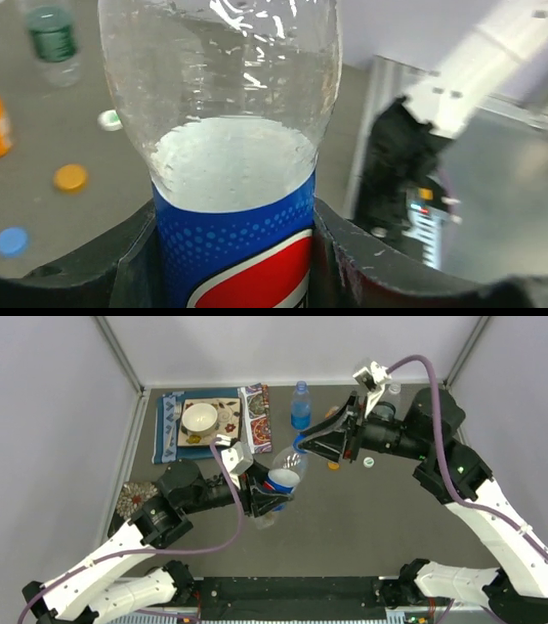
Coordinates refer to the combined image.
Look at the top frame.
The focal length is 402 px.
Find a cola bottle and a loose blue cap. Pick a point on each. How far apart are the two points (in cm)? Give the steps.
Cola bottle: at (228, 103), depth: about 9.0 cm
Loose blue cap: at (9, 240), depth: about 45.7 cm
Gap across the image: about 28.4 cm
Depth gap = 45.7 - 9.0 = 36.7 cm
Distance = sqrt(gap across the image^2 + depth gap^2) = sqrt(28.4^2 + 36.7^2) = 46.4 cm
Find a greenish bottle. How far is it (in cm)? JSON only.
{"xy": [47, 14], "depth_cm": 53.4}
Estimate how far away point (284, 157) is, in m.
0.09
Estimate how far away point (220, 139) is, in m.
0.09
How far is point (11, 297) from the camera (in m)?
0.04
